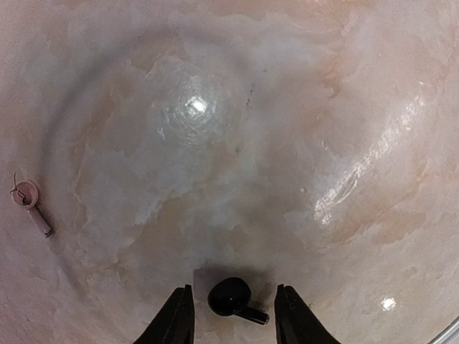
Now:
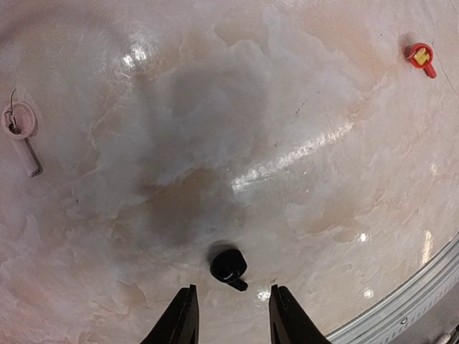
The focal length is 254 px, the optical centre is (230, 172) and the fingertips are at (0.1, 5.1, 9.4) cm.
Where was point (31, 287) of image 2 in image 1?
[81, 333]
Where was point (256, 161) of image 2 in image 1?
[223, 175]
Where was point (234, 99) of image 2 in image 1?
[173, 119]
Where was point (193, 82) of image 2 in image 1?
[130, 119]
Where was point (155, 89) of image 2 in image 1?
[104, 138]
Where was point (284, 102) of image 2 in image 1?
[227, 98]
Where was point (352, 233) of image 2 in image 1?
[400, 227]
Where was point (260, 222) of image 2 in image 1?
[259, 242]
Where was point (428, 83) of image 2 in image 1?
out of view
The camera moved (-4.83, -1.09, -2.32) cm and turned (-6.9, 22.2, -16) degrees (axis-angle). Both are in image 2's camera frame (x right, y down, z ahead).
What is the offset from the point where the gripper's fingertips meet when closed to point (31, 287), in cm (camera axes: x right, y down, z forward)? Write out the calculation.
Same point in image 1: (81, 333)
Lens distortion: too large to triangulate
Depth ≈ 10.7 cm
Right of the camera ≈ -11.8 cm
Down from the camera ≈ 6.9 cm
Offset = (right, down, depth) − fingertips = (-11.8, 6.9, 10.7) − (0.1, 5.1, 9.4) = (-11.9, 1.8, 1.3) cm
Between the fingers? no
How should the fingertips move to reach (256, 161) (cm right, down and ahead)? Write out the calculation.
Same point in image 1: (223, 175)
Lens distortion: small
Without the rotation = (223, 175) rotated by (6.9, -22.2, 16) degrees = (123, 126)
Shift in x = 123 − 256 = -133 px
Pixels from centre = 123 − 230 = -107 px
Depth = (focal length × move right − pixels from centre × move ahead) ÷ shift = (254 × (-4.83) − (-107) × (-2.32)) ÷ (-133) = (-1226.82 − 248.24) ÷ (-133) = -1475.06 ÷ (-133) = 11.1 cm
Right of the camera = (x − centre x) × depth ÷ focal length = (256 − 230) × 11.1 ÷ 254 = 1.1 cm
Down from the camera = (y − centre y) × depth ÷ focal length = (161 − 172) × 11.1 ÷ 254 = -0.5 cm
Offset = (right, down, depth) − fingertips = (1.1, -0.5, 11.1) − (0.1, 5.1, 9.4) = (1.0, -5.6, 1.7) cm
Between the fingers? no
